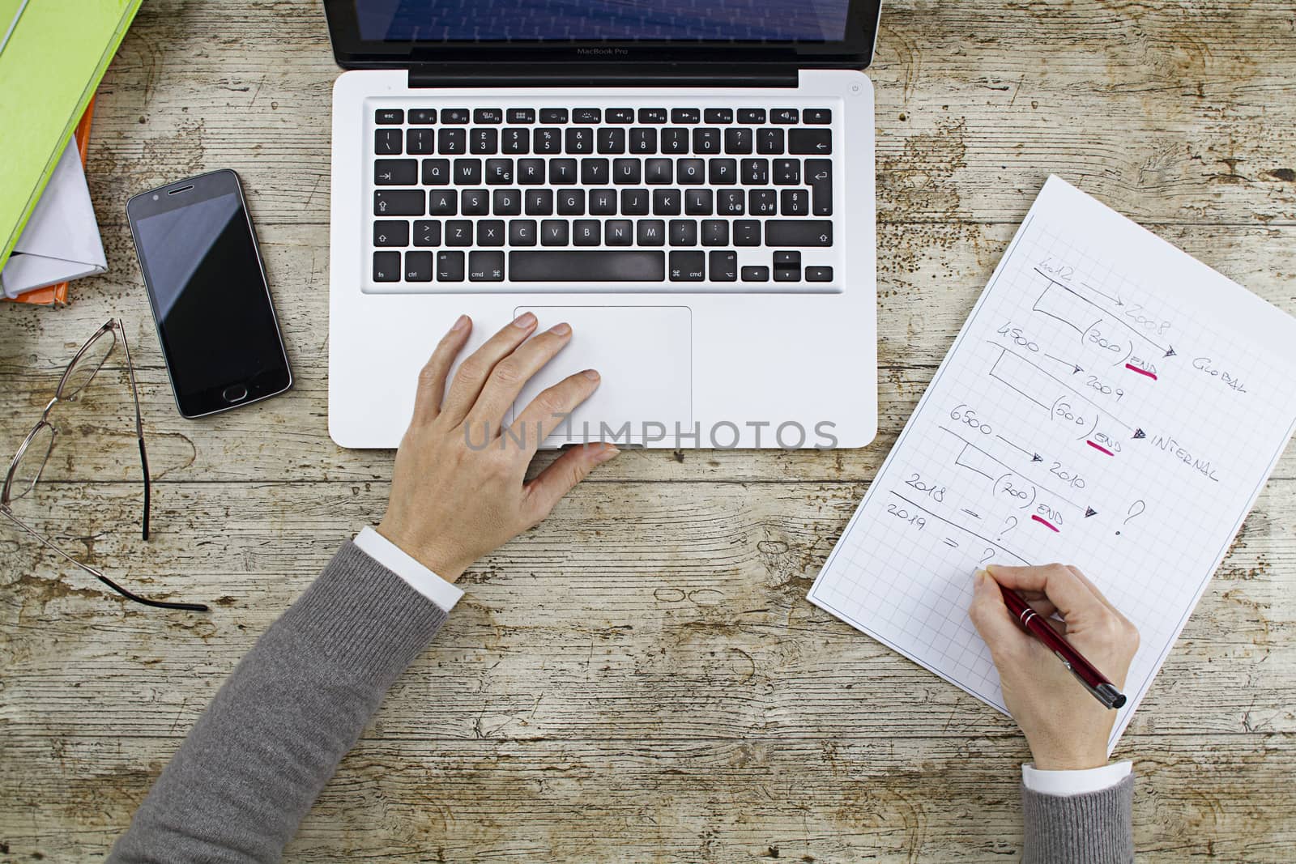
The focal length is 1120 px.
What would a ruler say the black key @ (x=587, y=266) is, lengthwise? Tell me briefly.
Judging from the image, the black key @ (x=587, y=266) is about 9.3 centimeters long.

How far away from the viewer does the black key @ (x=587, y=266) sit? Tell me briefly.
From the viewpoint of this photo, the black key @ (x=587, y=266) is 66.4 centimeters away.

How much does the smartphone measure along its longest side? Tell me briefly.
Judging from the image, the smartphone is about 14.2 centimeters long.

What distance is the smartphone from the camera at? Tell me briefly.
The distance from the camera to the smartphone is 68.6 centimeters.

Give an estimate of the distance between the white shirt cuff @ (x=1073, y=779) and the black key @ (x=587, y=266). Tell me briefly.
The distance from the white shirt cuff @ (x=1073, y=779) to the black key @ (x=587, y=266) is 40.9 centimeters.

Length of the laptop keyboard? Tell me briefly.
The maximum extent of the laptop keyboard is roughly 27.4 centimeters.

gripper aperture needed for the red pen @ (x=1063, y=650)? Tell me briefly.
In reality, the red pen @ (x=1063, y=650) is 1.1 centimeters wide.

